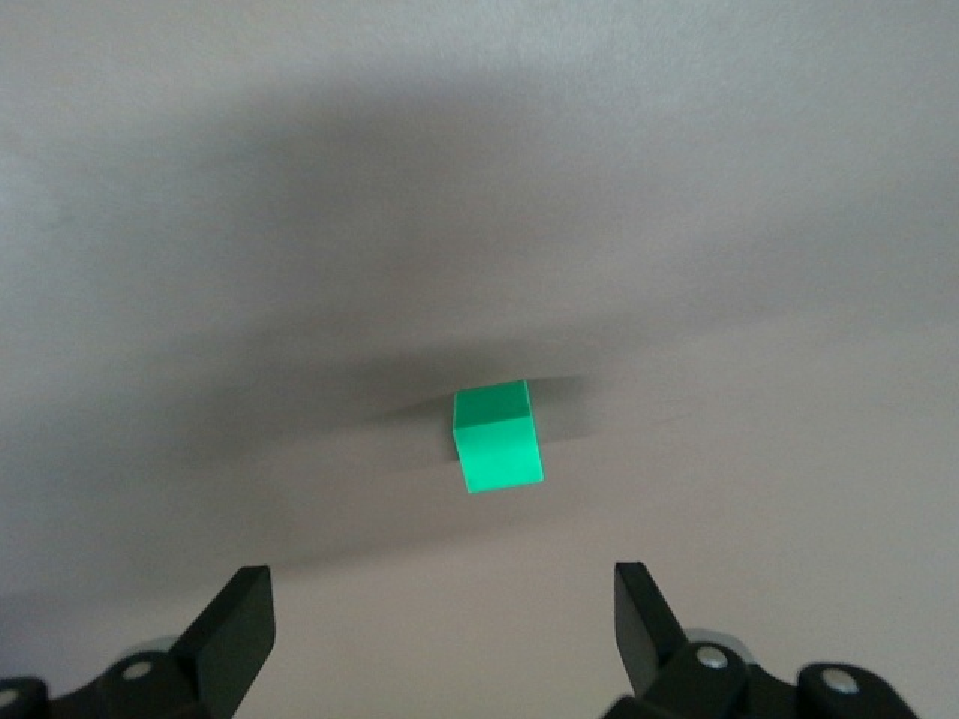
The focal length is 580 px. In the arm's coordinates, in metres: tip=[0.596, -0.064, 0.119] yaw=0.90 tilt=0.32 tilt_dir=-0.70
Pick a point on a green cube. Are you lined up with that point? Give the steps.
Green cube: at (495, 427)
Where the gripper would land: (460, 370)
Gap right in the image ~ 0.017 m
Gap up in the image ~ -0.012 m
Image right, in the arm's axes = (cos(yaw), sin(yaw)) = (cos(0.90), sin(0.90)) = (0.622, 0.783)
Image up, in the arm's axes = (-sin(yaw), cos(yaw)) = (-0.783, 0.622)
Move = gap right * image right + gap up * image up = 0.017 * (0.622, 0.783) + (-0.012) * (-0.783, 0.622) = (0.020, 0.006) m
New position = tip + move = (0.596, -0.064) + (0.020, 0.006) = (0.616, -0.058) m
Length of the move = sqrt(0.020**2 + 0.006**2) = 0.021 m
Lined up (within 0.02 m)? 0.021 >= 0.02, so no
